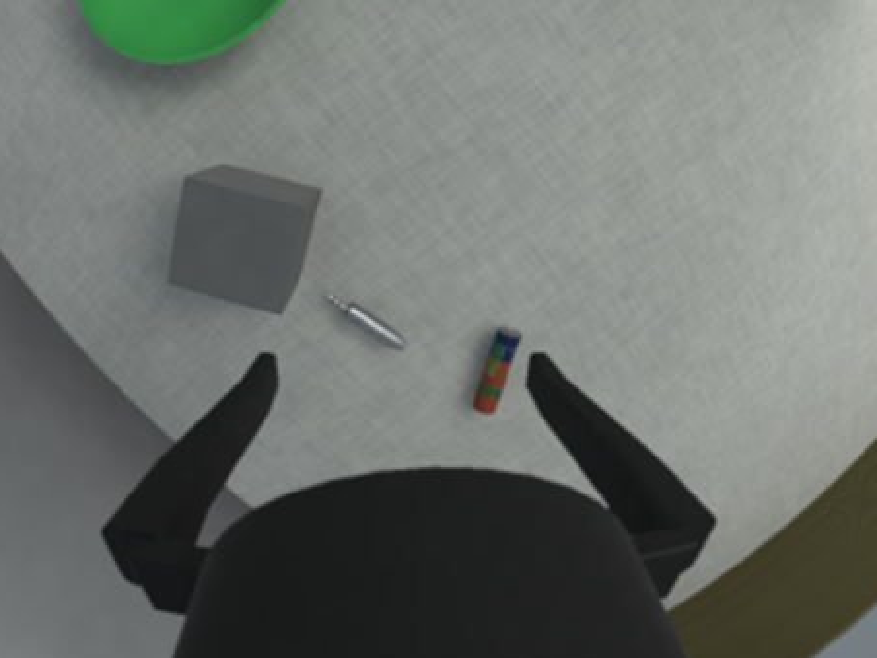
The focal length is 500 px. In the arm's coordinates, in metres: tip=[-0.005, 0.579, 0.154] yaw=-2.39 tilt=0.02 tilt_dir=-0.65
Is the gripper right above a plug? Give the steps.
Plug: at (370, 324)
Where the gripper would land: (396, 268)
Gap right in the picture ~ -0.013 m
Gap up in the picture ~ -0.027 m
Picture right, in the arm's axes = (cos(yaw), sin(yaw)) = (cos(-2.39), sin(-2.39)) = (-0.731, -0.683)
Picture up, in the arm's axes = (-sin(yaw), cos(yaw)) = (0.683, -0.731)
Move = gap right * picture right + gap up * picture up = -0.013 * (-0.731, -0.683) + (-0.027) * (0.683, -0.731) = (-0.009, 0.029) m
New position = tip + move = (-0.005, 0.579) + (-0.009, 0.029) = (-0.014, 0.608) m
Distance to move = sqrt((-0.009)**2 + 0.029**2) = 0.030 m
Lined up (within 0.02 m)? 0.030 >= 0.02, so no
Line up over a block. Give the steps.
Block: at (242, 236)
Where the gripper would land: (396, 268)
Gap right in the picture ~ -0.065 m
Gap up in the picture ~ 0.030 m
Picture right, in the arm's axes = (cos(yaw), sin(yaw)) = (cos(-2.39), sin(-2.39)) = (-0.731, -0.683)
Picture up, in the arm's axes = (-sin(yaw), cos(yaw)) = (0.683, -0.731)
Move = gap right * picture right + gap up * picture up = -0.065 * (-0.731, -0.683) + 0.030 * (0.683, -0.731) = (0.068, 0.022) m
New position = tip + move = (-0.005, 0.579) + (0.068, 0.022) = (0.063, 0.601) m
Distance to move = sqrt(0.068**2 + 0.022**2) = 0.071 m
Already lined up (within 0.02 m)? 0.071 >= 0.02, so no
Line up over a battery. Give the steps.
Battery: at (496, 370)
Where the gripper would land: (396, 268)
Gap right in the picture ~ 0.055 m
Gap up in the picture ~ -0.054 m
Picture right, in the arm's axes = (cos(yaw), sin(yaw)) = (cos(-2.39), sin(-2.39)) = (-0.731, -0.683)
Picture up, in the arm's axes = (-sin(yaw), cos(yaw)) = (0.683, -0.731)
Move = gap right * picture right + gap up * picture up = 0.055 * (-0.731, -0.683) + (-0.054) * (0.683, -0.731) = (-0.077, 0.002) m
New position = tip + move = (-0.005, 0.579) + (-0.077, 0.002) = (-0.082, 0.581) m
Distance to move = sqrt((-0.077)**2 + 0.002**2) = 0.077 m
Already lined up (within 0.02 m)? 0.077 >= 0.02, so no
